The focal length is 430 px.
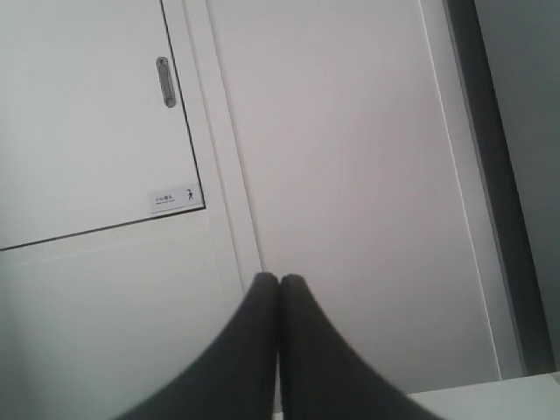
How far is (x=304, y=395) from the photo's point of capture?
0.065 m

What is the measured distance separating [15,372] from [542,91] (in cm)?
159.9

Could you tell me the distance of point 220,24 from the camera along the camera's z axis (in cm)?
119.8

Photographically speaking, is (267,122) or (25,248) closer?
(267,122)

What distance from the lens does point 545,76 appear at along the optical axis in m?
0.864

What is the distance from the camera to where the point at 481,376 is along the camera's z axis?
1114 millimetres

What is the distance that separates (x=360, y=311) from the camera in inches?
45.69

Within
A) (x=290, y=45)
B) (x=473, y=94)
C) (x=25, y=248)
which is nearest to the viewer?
(x=473, y=94)

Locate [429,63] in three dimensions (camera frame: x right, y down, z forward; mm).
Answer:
(393, -336, 1135)

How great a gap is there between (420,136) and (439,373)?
2.029 feet

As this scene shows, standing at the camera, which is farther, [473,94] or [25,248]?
[25,248]

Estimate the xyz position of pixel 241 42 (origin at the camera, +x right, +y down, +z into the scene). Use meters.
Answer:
(-0.104, -0.412, 1.193)

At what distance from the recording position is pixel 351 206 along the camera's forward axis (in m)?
1.167

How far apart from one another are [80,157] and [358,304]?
89.4cm

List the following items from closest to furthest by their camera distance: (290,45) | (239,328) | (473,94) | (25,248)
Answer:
(239,328) < (473,94) < (290,45) < (25,248)

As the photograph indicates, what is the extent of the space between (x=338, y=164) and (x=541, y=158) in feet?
1.533

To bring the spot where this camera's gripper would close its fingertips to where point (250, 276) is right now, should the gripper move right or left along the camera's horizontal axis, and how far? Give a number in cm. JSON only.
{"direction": "left", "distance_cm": 7.9}

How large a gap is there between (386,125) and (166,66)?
2.054 ft

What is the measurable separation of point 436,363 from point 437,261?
0.872 feet

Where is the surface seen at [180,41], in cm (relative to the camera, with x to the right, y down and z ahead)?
(-27.3, -41.9, 120.7)

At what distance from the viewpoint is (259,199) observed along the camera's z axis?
121.2 cm

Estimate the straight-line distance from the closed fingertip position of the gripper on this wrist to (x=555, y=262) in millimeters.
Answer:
1060

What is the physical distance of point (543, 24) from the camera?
0.835m

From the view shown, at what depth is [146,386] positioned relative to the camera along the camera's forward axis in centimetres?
126.2

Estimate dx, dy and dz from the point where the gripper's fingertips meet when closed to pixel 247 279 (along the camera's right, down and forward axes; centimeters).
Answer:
(-8.9, 21.5, 109.8)

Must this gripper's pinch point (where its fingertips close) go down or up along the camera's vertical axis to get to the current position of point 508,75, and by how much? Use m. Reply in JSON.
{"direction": "up", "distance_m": 0.300}
